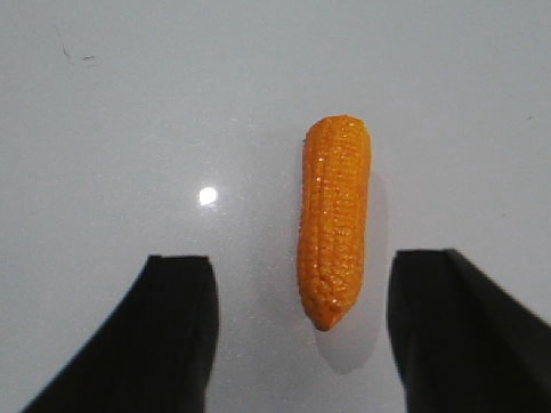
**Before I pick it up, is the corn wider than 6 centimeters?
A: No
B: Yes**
A: No

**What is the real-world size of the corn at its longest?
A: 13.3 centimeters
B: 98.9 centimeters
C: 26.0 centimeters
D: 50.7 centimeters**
A: 13.3 centimeters

